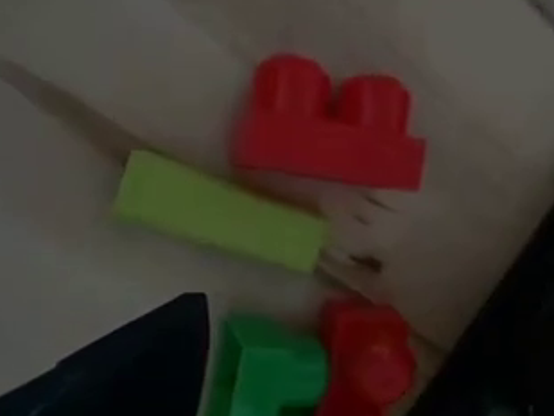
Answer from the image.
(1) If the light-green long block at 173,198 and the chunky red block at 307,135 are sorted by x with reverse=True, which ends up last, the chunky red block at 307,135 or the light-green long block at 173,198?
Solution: the light-green long block
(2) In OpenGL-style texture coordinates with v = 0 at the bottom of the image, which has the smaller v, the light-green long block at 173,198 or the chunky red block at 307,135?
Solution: the light-green long block
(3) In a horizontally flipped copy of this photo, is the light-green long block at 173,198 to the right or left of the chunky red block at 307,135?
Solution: right
